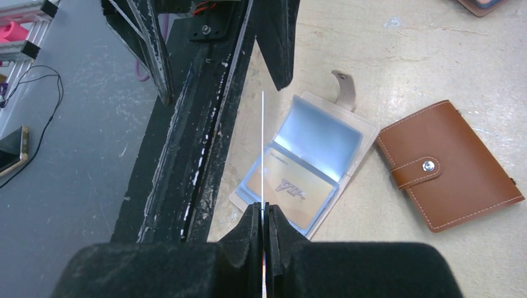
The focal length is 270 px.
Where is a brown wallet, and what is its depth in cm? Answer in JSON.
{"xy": [449, 173], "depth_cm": 23.2}
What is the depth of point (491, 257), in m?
0.222
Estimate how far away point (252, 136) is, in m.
0.341
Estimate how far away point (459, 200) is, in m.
0.223
